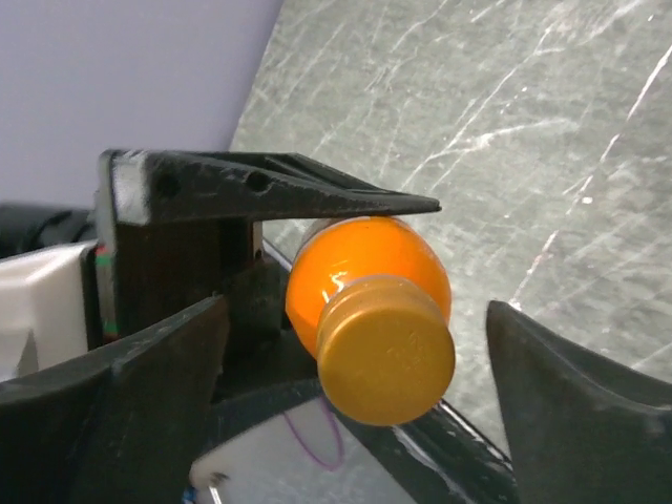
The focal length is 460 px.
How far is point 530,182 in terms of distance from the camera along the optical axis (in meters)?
0.434

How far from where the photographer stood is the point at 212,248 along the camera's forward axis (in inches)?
7.27

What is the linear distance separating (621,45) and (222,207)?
1.333 feet

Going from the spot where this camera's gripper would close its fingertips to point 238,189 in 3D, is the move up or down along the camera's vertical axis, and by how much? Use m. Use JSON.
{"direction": "up", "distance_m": 0.040}

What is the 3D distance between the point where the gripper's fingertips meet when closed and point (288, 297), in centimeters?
3.8

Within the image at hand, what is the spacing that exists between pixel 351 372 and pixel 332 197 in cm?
7.5

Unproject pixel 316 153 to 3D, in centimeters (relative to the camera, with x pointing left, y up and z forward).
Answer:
(2.5, 13.3, 62.3)

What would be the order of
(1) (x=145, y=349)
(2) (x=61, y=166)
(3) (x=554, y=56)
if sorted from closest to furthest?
1. (1) (x=145, y=349)
2. (3) (x=554, y=56)
3. (2) (x=61, y=166)

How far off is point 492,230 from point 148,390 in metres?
0.418

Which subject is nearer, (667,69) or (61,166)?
(667,69)

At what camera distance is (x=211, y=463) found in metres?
0.768

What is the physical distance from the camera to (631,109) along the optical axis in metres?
0.378

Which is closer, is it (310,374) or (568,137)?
(310,374)

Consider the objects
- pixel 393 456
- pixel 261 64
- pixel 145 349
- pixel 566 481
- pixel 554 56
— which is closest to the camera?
pixel 566 481

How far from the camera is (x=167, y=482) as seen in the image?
0.349 ft

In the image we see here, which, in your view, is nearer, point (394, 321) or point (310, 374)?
point (394, 321)

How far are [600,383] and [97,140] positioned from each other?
686 mm

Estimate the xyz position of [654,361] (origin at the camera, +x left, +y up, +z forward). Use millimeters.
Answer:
(-271, -94, 365)

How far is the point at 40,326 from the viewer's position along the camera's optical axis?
13.6 centimetres

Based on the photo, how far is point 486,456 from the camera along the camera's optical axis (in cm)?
46.1

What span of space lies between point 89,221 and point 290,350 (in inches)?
4.05

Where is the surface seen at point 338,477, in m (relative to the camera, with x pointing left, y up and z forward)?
(-0.004, -0.290, 0.588)

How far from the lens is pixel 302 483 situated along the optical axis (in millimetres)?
630

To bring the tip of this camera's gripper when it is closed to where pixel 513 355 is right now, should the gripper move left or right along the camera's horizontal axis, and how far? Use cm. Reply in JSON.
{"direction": "right", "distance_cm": 3.7}

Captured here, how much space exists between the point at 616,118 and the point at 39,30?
61.0cm

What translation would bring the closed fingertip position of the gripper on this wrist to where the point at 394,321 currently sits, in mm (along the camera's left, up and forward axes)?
(-9, -1, -28)

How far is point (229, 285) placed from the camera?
0.194m
